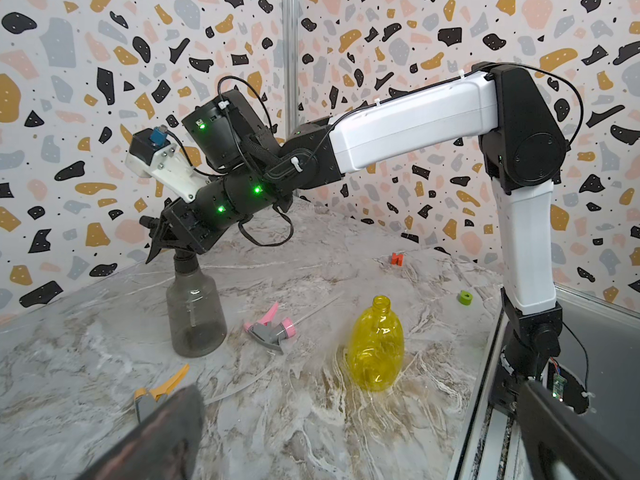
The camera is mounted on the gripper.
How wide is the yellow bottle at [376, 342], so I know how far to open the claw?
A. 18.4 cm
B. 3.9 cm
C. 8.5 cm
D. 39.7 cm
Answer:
C
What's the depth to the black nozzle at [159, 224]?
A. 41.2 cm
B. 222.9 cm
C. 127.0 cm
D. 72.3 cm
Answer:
A
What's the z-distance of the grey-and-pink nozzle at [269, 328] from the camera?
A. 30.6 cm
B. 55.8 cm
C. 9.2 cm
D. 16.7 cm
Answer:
B
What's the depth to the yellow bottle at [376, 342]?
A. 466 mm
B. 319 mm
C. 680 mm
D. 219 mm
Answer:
A
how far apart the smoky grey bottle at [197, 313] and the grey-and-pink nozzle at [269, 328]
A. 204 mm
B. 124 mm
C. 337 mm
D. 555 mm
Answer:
B
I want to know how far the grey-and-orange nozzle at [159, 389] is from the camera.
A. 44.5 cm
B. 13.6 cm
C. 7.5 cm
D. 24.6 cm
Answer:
A
